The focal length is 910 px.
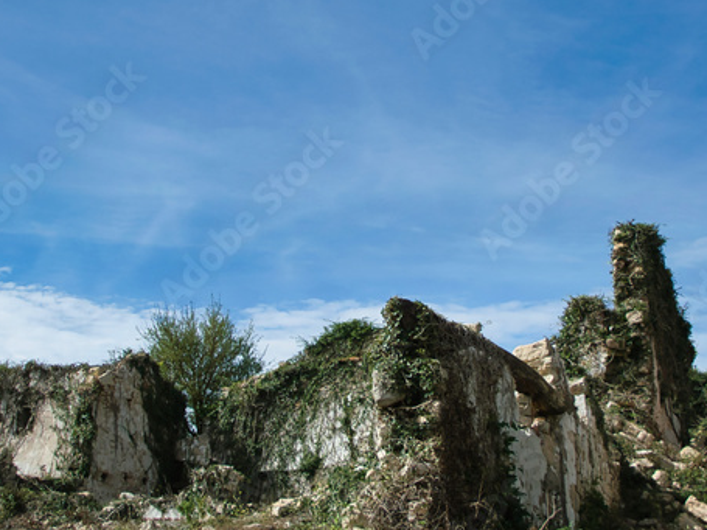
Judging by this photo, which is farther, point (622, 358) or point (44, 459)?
point (622, 358)

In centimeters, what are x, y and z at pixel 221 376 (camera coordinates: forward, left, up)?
(3268, 462, -393)

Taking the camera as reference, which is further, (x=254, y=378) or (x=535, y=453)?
(x=254, y=378)

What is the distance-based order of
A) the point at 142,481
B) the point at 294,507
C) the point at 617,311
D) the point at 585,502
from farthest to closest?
the point at 617,311
the point at 142,481
the point at 585,502
the point at 294,507

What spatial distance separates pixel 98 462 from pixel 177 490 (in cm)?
164

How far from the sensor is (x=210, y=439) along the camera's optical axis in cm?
1568

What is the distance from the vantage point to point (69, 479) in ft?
52.7

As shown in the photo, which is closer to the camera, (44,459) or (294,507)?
(294,507)

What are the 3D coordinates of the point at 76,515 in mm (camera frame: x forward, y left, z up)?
(13562, 3968, -3594)

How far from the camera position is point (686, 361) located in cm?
2227

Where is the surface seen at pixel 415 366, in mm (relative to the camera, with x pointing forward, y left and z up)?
(10670, -735, -1172)

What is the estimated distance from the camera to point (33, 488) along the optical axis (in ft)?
50.0

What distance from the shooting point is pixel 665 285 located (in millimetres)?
21722

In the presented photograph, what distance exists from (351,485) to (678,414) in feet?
40.8

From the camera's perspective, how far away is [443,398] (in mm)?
10535

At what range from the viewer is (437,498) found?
32.5 ft

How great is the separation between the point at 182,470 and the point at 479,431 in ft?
25.7

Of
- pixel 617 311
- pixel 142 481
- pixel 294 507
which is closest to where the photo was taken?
pixel 294 507

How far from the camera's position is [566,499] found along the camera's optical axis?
1330 cm

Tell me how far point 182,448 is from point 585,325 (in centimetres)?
904

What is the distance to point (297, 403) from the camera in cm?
1423

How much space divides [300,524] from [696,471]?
859 cm

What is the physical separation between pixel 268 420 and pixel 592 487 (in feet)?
17.3
